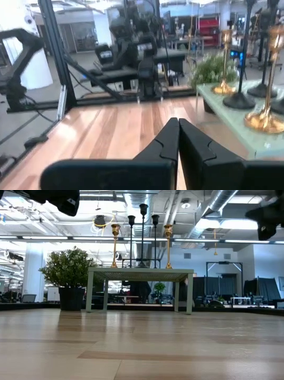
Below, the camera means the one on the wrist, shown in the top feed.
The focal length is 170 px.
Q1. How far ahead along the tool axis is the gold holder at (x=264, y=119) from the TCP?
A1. 160 mm

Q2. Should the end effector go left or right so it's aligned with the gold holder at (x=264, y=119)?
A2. right

